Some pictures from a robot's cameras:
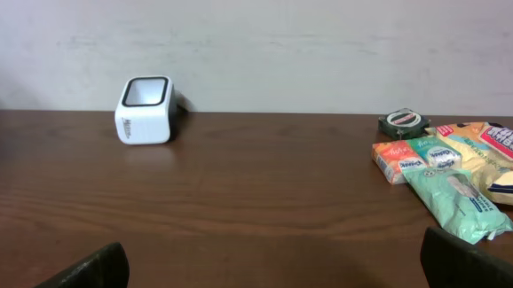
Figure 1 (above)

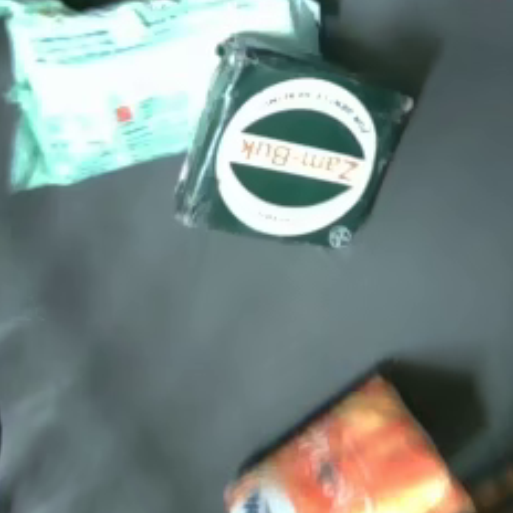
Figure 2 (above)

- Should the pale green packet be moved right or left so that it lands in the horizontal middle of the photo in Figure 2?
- Right
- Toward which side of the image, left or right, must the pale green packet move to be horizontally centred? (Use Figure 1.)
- Left
